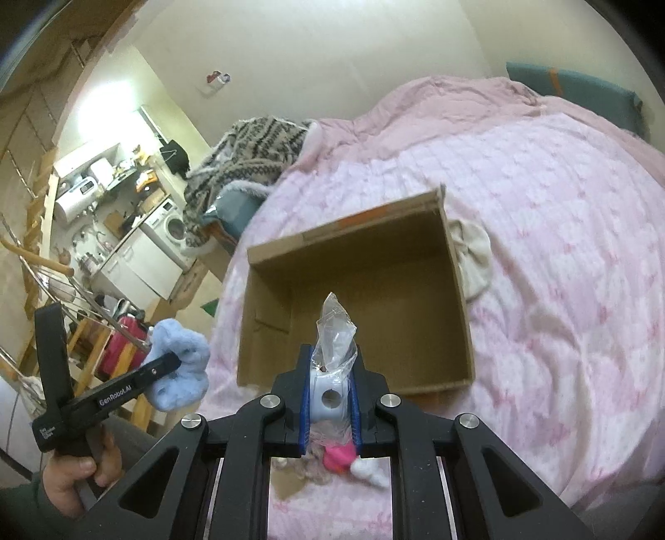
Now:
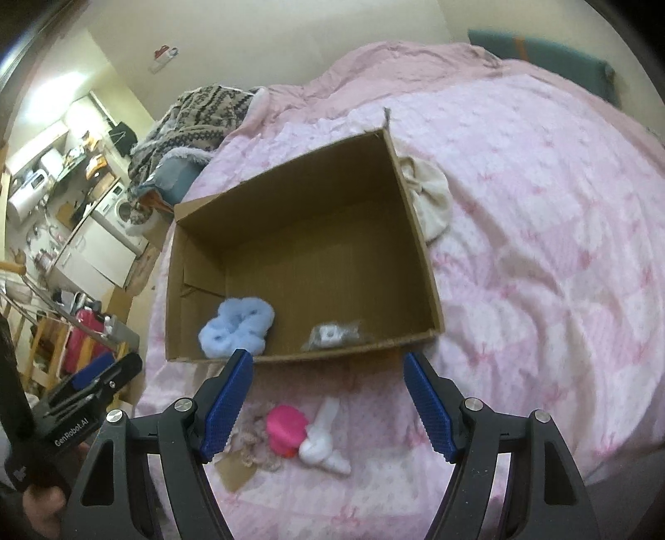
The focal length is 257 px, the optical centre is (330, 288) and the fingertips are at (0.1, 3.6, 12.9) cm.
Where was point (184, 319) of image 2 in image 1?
[254, 351]
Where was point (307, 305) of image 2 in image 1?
[363, 350]
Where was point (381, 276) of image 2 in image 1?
[431, 329]
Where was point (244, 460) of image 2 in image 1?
[298, 473]
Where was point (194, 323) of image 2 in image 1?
[262, 355]
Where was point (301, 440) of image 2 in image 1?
[354, 458]
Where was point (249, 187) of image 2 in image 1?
[320, 243]
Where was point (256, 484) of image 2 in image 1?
[306, 494]
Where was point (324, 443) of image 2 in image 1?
[372, 462]
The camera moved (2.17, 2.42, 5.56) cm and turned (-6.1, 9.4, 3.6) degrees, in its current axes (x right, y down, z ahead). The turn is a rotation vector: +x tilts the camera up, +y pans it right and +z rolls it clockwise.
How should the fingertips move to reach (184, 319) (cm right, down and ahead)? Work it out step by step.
Match in image 1: (254, 351)
Lens distortion: too large to triangulate
Depth ≈ 28.1 cm
Right of the camera ≈ -18.2 cm
Down from the camera ≈ 3.9 cm
From the fingertips = (right, down, depth) − fingertips = (-18.2, 3.9, 28.1) − (0.1, 3.6, 12.9) = (-18.3, 0.3, 15.2) cm
Between the fingers? no
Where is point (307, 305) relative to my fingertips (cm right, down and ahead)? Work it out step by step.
Match in image 1: (363, 350)
Lens distortion: too large to triangulate
Depth ≈ 29.9 cm
Right of the camera = (x − centre x) × depth / focal length = (307 − 330) × 29.9 / 257 = -2.7 cm
Down from the camera = (y − centre y) × depth / focal length = (305 − 288) × 29.9 / 257 = 2.0 cm
From the fingertips = (right, down, depth) − fingertips = (-2.7, 2.0, 29.9) − (0.1, 3.6, 12.9) = (-2.8, -1.6, 17.0) cm
Between the fingers? no
